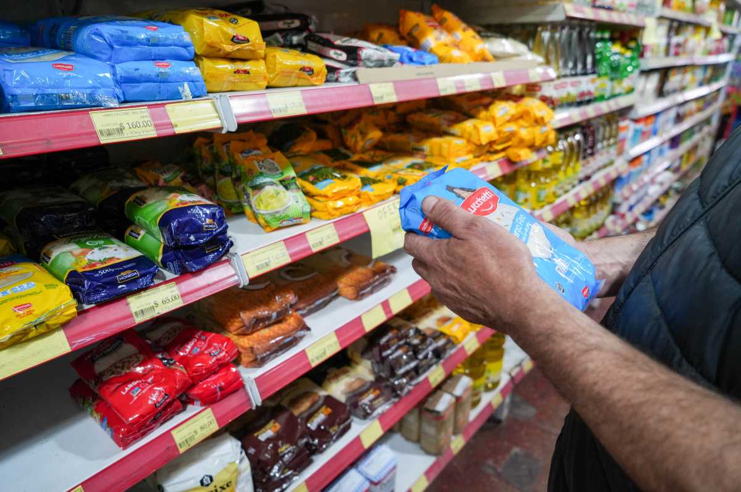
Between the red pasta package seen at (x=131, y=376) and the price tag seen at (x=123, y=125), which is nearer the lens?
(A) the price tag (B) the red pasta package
A
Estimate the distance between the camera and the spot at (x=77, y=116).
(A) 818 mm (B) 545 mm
B
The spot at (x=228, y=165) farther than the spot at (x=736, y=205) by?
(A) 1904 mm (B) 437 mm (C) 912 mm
B
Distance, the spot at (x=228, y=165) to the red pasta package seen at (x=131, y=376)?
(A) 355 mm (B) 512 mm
A
